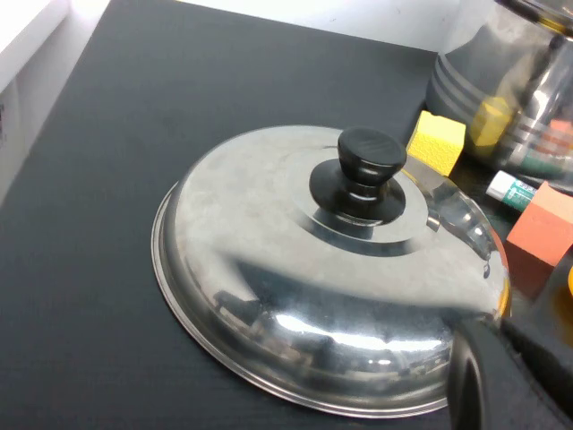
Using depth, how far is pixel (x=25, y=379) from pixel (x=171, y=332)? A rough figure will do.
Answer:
7 cm.
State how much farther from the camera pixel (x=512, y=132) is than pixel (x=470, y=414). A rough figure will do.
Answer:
35 cm.
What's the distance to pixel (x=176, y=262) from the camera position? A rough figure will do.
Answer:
30 cm.
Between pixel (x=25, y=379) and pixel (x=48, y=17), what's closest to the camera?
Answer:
Pixel (x=25, y=379).
